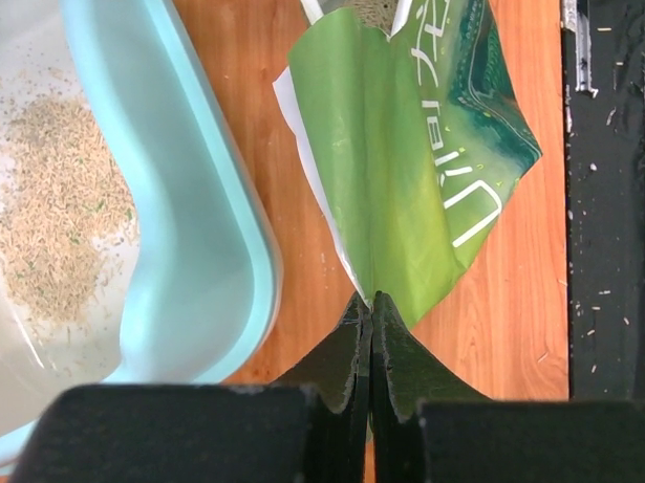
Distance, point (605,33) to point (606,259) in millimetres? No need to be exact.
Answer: 189 mm
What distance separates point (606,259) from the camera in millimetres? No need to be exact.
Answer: The camera is 354 mm from point (606,259).
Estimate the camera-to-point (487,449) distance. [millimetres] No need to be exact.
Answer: 29 mm, roughly.
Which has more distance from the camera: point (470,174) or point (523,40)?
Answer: Point (523,40) is further away.
